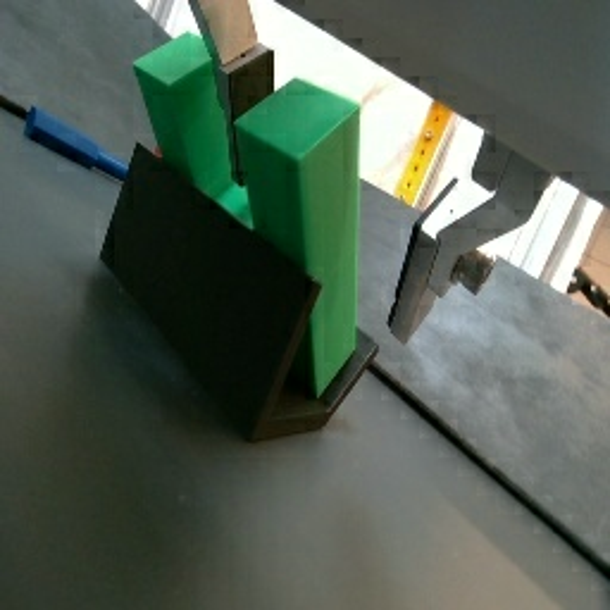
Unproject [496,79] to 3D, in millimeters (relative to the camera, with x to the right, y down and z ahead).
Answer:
(36, -31, 66)

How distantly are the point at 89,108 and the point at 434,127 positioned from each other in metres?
0.453

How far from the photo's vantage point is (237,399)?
13.6 cm

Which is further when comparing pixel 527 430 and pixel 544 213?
pixel 544 213

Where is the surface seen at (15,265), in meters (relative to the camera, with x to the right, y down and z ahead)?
(-0.104, -0.012, 0.136)

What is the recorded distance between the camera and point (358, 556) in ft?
0.374

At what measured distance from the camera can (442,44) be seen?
6.9cm

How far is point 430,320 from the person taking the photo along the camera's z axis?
377mm

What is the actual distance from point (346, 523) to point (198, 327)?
0.078 m

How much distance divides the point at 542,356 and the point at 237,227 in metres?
0.330

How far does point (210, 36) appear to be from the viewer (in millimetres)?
134

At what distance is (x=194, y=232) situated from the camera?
156 millimetres

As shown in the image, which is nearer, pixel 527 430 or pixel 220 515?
pixel 220 515

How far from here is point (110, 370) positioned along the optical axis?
0.388ft

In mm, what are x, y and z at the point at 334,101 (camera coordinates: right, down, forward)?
(12, -51, 123)

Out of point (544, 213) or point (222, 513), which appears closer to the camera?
point (222, 513)

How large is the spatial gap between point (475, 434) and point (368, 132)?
43.7 cm

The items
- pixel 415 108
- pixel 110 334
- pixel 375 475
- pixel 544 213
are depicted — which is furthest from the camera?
pixel 415 108

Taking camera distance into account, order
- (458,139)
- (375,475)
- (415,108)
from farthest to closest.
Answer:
1. (415,108)
2. (458,139)
3. (375,475)

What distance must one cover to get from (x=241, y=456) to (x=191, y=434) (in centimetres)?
1.7

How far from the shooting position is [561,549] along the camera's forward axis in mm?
244

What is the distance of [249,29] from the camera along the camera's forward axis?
0.142m

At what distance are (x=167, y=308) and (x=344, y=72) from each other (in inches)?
23.29
